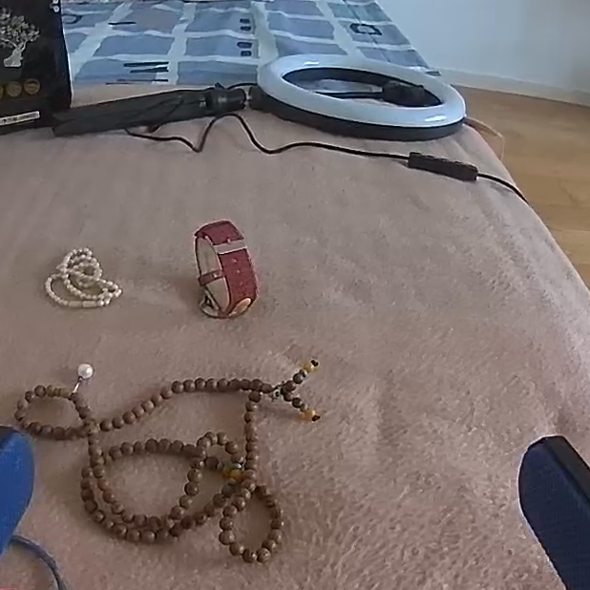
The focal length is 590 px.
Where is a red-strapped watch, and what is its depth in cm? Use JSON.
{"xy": [226, 275], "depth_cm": 33.6}
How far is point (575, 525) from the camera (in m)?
0.080
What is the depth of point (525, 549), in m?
0.239
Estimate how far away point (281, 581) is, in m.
0.229
